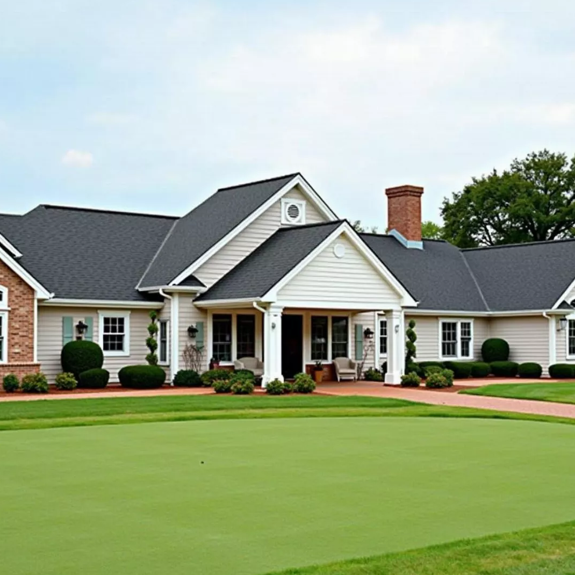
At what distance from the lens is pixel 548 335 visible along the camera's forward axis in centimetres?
3783

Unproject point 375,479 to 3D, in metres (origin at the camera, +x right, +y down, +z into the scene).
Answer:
(1.00, 2.17, 10.80)

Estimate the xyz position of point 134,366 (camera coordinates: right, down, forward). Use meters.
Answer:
(-4.60, 2.38, 28.60)

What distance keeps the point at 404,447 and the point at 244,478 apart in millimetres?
3682

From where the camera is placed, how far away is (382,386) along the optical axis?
30.7 m

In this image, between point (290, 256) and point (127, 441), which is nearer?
point (127, 441)

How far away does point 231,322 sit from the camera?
31.1m

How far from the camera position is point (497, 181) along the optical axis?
222 feet

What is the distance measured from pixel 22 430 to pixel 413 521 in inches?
388

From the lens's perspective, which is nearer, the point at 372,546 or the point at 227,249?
the point at 372,546

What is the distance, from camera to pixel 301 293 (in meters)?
28.7

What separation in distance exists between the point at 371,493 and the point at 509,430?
7.45 meters

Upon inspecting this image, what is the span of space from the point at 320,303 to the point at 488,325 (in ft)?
43.5

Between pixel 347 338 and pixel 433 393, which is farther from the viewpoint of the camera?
pixel 347 338

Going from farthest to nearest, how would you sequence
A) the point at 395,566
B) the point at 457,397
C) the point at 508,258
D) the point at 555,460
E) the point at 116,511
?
1. the point at 508,258
2. the point at 457,397
3. the point at 555,460
4. the point at 116,511
5. the point at 395,566

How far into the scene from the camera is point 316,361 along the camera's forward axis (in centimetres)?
3260

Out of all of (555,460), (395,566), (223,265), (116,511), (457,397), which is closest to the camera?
(395,566)

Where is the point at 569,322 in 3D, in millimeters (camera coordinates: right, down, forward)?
(11485, 1413, 38867)

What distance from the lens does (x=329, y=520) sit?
8.57 metres

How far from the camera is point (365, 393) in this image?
88.5ft

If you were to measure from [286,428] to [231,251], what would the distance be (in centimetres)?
1508

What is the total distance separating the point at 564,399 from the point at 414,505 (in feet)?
56.3

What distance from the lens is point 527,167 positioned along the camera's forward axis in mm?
68241
